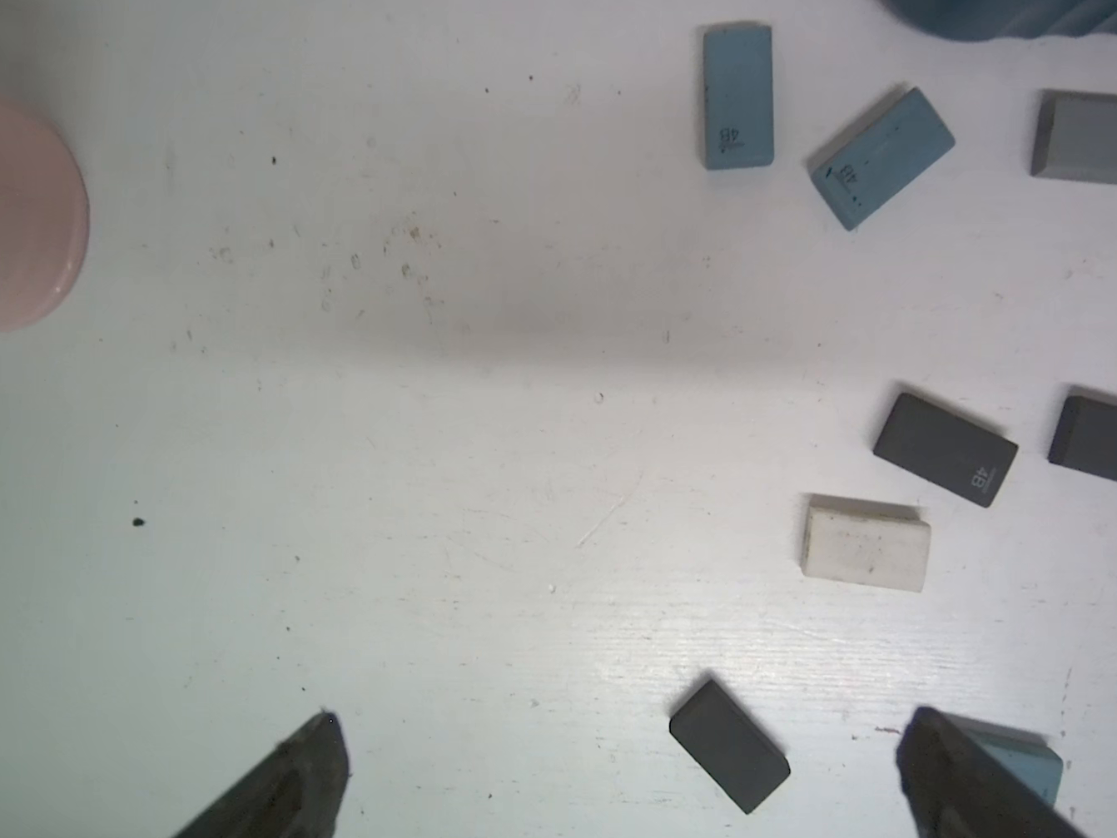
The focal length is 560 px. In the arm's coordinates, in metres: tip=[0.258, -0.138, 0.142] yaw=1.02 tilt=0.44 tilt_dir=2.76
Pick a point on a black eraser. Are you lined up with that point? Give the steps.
Black eraser: pixel (931, 442)
Where the gripper would land: (651, 542)
Offset right in the image ≈ 0.105 m
Offset up in the image ≈ 0.039 m
Image right, in the arm's axes = (cos(yaw), sin(yaw)) = (cos(1.02), sin(1.02)) = (0.523, 0.852)
Image up, in the arm's axes = (-sin(yaw), cos(yaw)) = (-0.852, 0.523)
Move = offset right * image right + offset up * image up = 0.105 * (0.523, 0.852) + 0.039 * (-0.852, 0.523) = (0.022, 0.110) m
Target = tip + move = (0.258, -0.138) + (0.022, 0.110) = (0.280, -0.028) m
Distance to move = sqrt(0.022^2 + 0.110^2) = 0.112 m
Lined up (within 0.02 m)? 0.112 >= 0.02, so no
